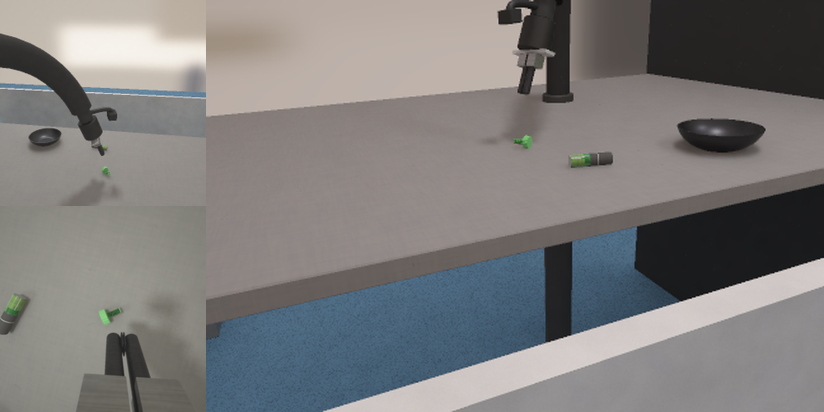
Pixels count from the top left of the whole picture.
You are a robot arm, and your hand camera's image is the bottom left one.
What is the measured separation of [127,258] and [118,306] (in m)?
0.081

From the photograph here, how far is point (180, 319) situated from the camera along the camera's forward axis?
208mm

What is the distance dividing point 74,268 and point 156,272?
13.5 centimetres

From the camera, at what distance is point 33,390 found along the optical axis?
0.234 m

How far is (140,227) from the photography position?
0.212m

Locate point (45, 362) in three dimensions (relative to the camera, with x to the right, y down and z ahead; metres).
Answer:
(-0.101, 0.093, 0.231)

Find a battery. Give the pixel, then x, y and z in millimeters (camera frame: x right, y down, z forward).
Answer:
[10,314], at (-151, 9, 215)

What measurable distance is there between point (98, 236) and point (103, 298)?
4.13 inches

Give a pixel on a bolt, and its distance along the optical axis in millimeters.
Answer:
(107,316), 201 millimeters

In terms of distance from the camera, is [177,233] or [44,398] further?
[44,398]

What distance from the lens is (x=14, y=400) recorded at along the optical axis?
237 millimetres

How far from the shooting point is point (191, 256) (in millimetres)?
205

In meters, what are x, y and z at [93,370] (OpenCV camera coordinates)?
(-0.016, 0.105, 0.223)

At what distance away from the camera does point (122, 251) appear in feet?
0.707

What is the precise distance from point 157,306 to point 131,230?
0.130 meters

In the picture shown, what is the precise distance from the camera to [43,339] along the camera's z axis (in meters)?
0.231

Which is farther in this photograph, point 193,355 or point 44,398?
point 44,398

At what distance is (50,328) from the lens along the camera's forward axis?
0.752 ft
